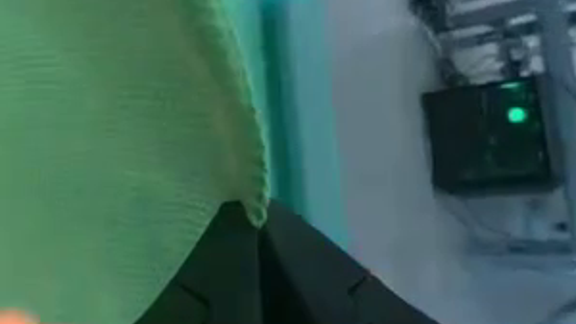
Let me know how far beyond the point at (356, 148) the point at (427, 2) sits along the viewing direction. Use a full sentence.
Taking the point at (356, 148) as the reference, the point at (427, 2) is farther away by 0.50 m.

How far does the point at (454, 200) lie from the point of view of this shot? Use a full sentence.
From the viewpoint of this photo, the point at (454, 200) is 2.93 m away.

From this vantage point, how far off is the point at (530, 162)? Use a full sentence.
Measured from the camera, the point at (530, 162) is 2.67 m away.

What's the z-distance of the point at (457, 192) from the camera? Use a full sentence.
The distance from the camera to the point at (457, 192) is 2.81 m.

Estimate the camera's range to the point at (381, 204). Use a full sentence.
Relative to the camera, the point at (381, 204) sits at a depth of 2.45 m.

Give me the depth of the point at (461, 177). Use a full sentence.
The point at (461, 177) is at a depth of 2.78 m.

